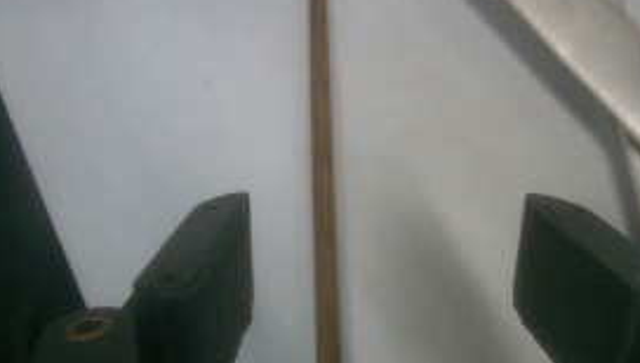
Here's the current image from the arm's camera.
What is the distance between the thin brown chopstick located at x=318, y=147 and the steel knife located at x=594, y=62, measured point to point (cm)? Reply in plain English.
They're about 7.8 centimeters apart.
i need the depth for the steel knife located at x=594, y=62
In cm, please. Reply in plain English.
That's 13.3 centimeters.
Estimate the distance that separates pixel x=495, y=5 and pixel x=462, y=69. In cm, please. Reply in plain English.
That's roughly 2.2 centimeters.
